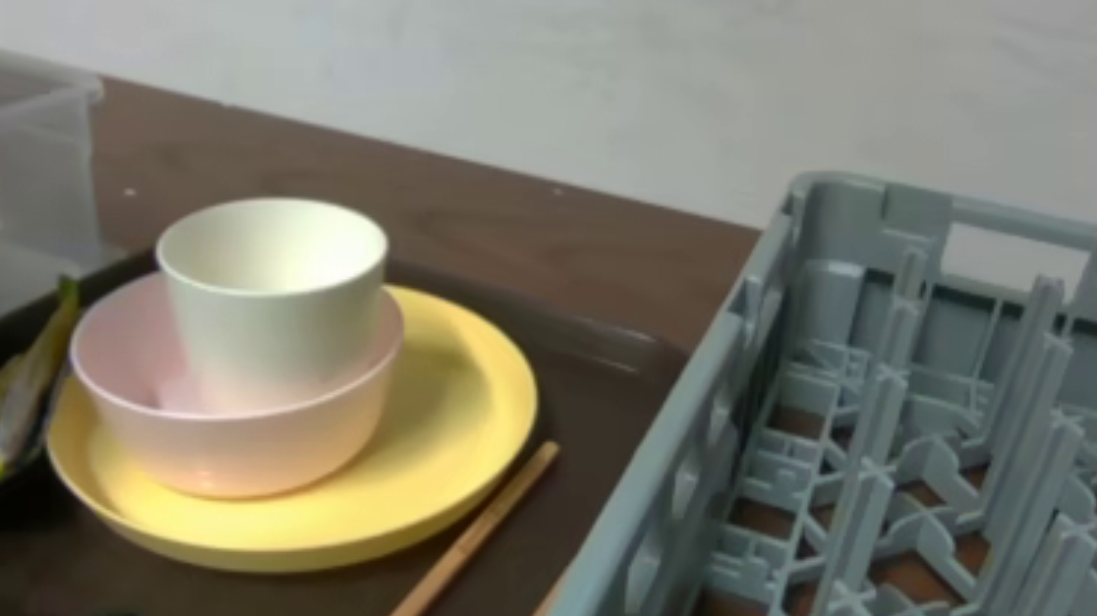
Depth to the yellow plate, please. [centimetres] Leave out the unit. 37.7
The white cup width? [centimetres] Leave out the unit. 6.9
The pink bowl — depth? [centimetres] Leave out the unit. 32.5
